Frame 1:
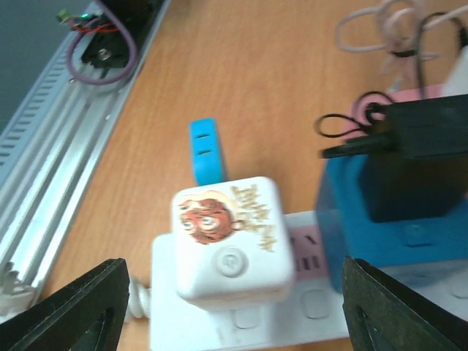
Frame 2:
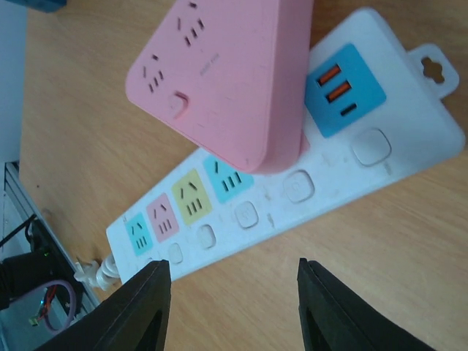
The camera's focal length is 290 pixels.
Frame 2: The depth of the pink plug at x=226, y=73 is 14.5 cm.
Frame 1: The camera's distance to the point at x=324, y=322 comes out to 16.3 cm.
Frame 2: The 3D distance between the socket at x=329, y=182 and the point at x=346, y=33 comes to 7.2 cm.
